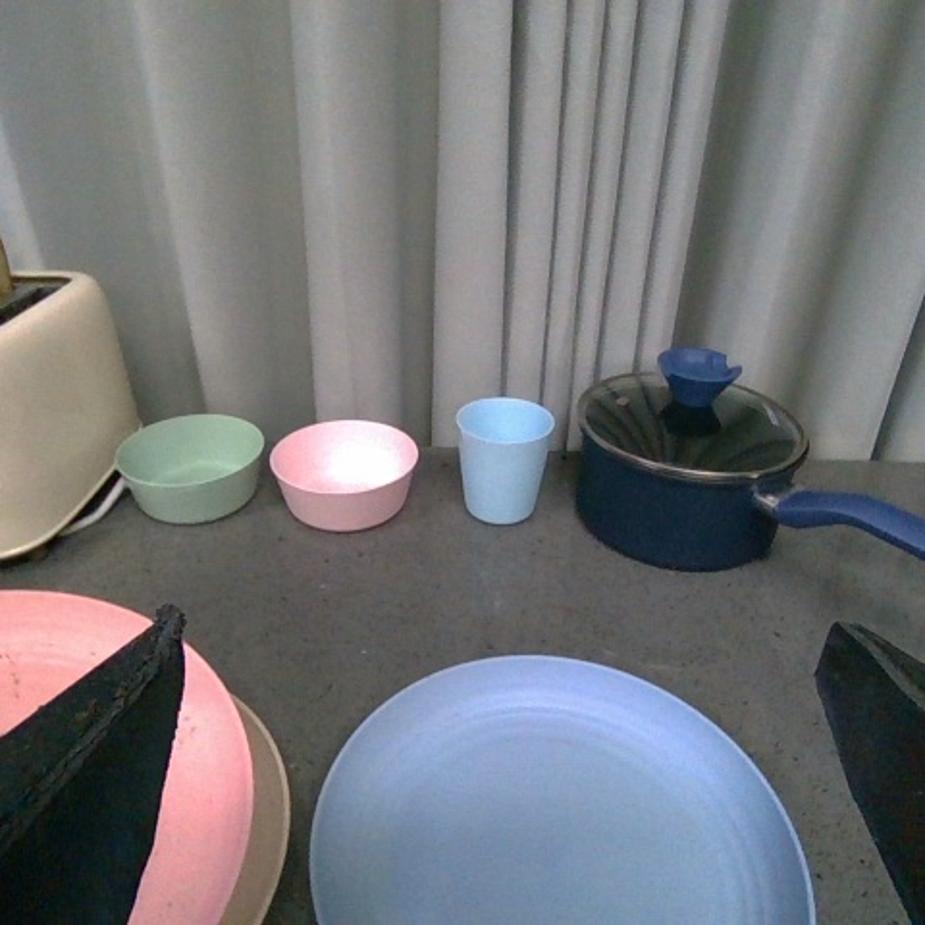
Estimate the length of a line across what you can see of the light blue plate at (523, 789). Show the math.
Actual span ≈ 22.0 cm
Opposite edges: (322, 790), (771, 790)
Span in pixels = 771 − 322 = 449 px
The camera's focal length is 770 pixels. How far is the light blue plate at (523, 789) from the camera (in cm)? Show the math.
Distance from the camera = focal length × actual span ÷ span in pixels = 770 × 22.0 ÷ 449 = 37.7 cm
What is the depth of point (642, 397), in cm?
61.6
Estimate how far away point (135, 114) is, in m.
0.598
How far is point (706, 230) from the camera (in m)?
0.644
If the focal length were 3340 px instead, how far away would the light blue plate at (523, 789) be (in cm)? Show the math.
Distance from the camera = focal length × actual span ÷ span in pixels = 3340 × 22.0 ÷ 449 = 163.7 cm
